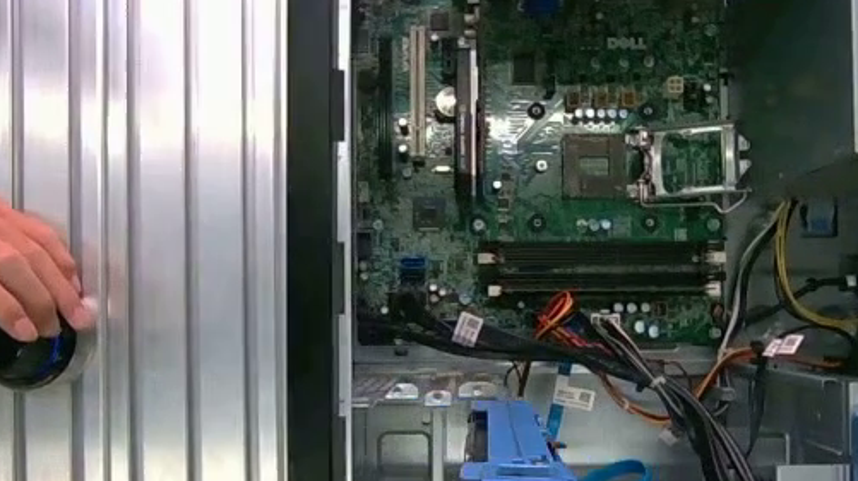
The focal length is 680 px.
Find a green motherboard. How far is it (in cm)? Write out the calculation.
Pixel: (552, 218)
Edges: (535, 311), (542, 16)
Size in the image = sqrt((542 - 535)**2 + (311 - 16)**2) = 295 px
Actual size ~ 19.8 cm
Distance from the camera = focal length * actual size / size in the image = 680 * 19.8 / 295 = 45.6 cm
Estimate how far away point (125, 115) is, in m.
0.467
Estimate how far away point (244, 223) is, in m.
0.469
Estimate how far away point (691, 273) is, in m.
0.444
